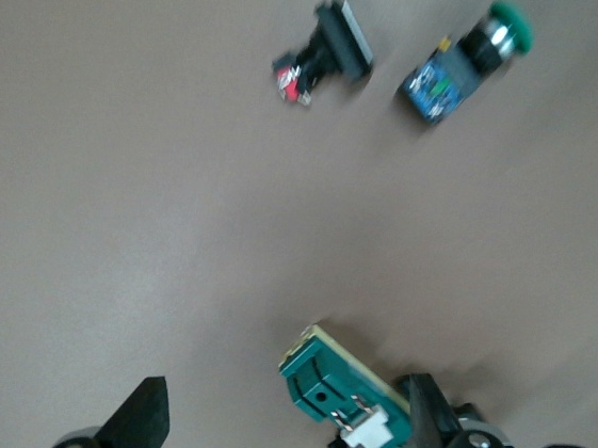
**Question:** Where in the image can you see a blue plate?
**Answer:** I can't find the blue plate in this picture.

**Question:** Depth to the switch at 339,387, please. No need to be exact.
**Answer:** 31 centimeters or so.

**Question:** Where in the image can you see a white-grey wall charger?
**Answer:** This image doesn't seem to have a white-grey wall charger in it.

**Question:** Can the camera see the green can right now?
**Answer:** No

